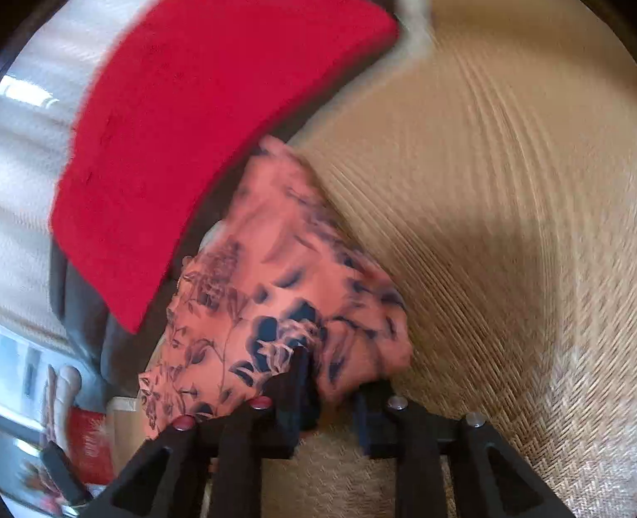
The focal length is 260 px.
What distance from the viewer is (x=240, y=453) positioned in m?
0.052

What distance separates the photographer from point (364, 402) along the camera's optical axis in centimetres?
7.8

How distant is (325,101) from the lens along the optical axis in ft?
1.268

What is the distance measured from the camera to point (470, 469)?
0.137ft

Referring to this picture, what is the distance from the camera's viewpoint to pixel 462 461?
4.8 centimetres

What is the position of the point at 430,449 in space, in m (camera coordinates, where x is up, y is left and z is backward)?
(-0.051, -0.031, -0.050)

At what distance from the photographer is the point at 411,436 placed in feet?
0.187

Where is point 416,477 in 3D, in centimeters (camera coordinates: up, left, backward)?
(-5.3, -2.4, -4.2)

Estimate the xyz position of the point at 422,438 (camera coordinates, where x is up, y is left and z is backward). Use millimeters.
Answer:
(-51, -30, -55)

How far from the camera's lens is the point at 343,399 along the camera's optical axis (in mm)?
89

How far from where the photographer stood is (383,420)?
2.74 inches

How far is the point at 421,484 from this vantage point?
39mm
